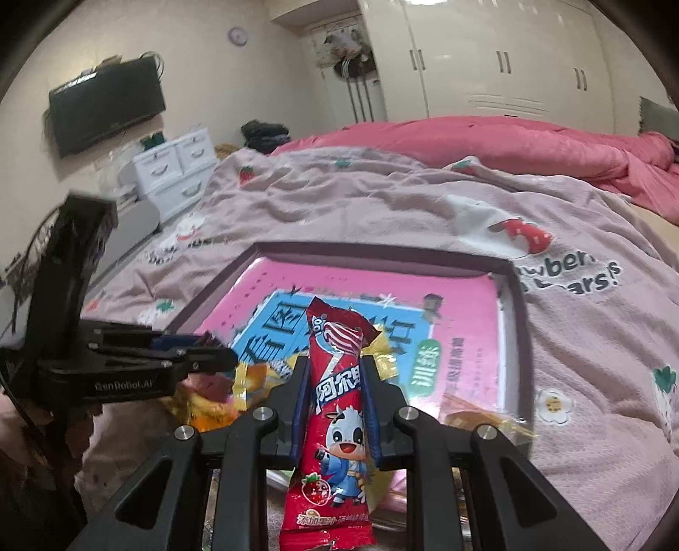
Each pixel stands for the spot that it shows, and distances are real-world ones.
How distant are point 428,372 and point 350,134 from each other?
2.465ft

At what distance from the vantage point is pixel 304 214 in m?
0.41

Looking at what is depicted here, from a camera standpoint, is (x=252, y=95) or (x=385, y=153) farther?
(x=252, y=95)

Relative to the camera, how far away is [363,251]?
0.894ft

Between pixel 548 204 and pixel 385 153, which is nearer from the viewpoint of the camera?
pixel 548 204

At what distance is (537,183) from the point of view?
0.32m

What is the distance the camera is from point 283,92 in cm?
208.1

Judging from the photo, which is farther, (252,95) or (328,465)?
(252,95)

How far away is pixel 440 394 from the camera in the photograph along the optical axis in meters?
0.16

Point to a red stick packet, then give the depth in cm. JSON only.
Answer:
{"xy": [335, 407], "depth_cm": 9.4}

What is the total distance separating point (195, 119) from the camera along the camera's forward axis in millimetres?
1371

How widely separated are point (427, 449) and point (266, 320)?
0.21 meters

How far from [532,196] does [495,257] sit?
206 millimetres

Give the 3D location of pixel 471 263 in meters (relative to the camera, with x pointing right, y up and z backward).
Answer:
(0.129, 0.032, -0.225)

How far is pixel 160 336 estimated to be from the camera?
172mm

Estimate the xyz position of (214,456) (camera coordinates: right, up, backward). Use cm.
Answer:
(-3.7, -4.8, -6.2)

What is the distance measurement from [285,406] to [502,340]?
170mm

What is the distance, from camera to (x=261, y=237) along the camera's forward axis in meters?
0.39
